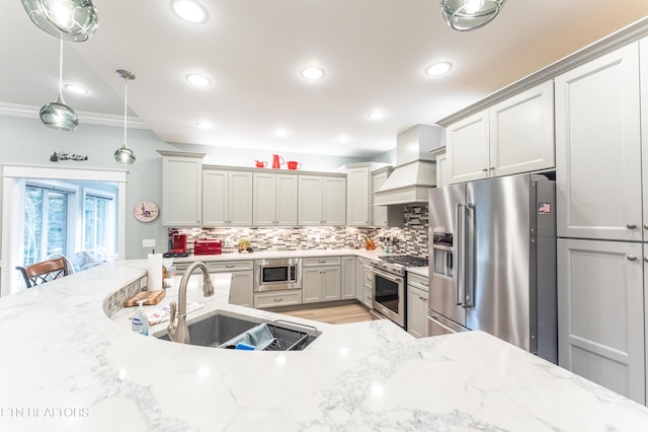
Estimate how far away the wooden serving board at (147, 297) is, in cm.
167.7
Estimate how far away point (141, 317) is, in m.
1.229
